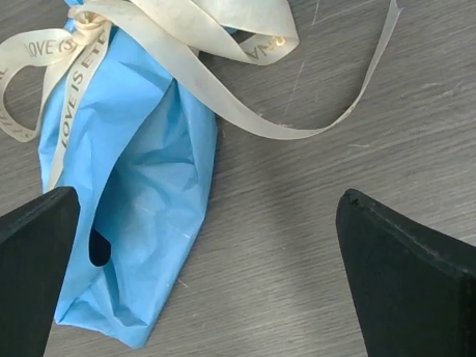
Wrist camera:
How far is the cream printed ribbon at pixel (176, 9) beyond where the jaws currently end, along the gripper axis? [cm] Answer in a sentence. The approach depth from the fingertips to the cream printed ribbon at pixel (176, 9) is about 13.7 cm.
Relative to the gripper, is the cream printed ribbon at pixel (176, 9) on the left? Yes or no? Yes.
